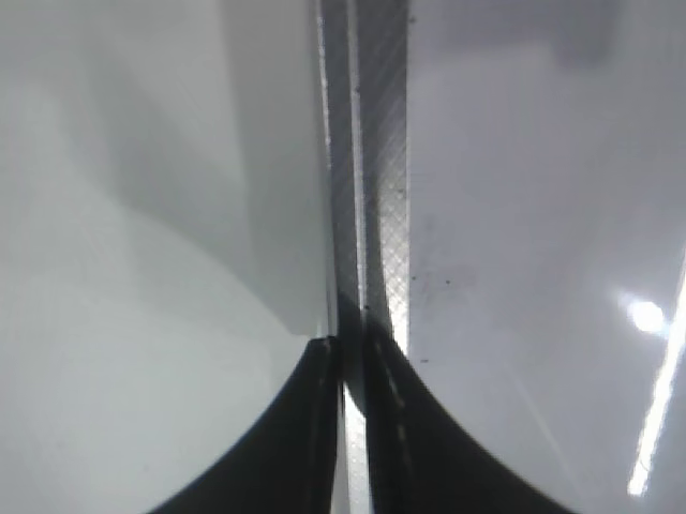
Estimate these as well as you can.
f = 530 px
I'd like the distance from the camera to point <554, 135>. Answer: 125 mm
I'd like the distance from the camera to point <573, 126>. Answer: 125 mm
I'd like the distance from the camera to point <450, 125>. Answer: 121 mm
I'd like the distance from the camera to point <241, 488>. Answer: 65 mm
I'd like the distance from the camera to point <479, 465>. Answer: 71 mm
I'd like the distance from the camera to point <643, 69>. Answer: 121 mm
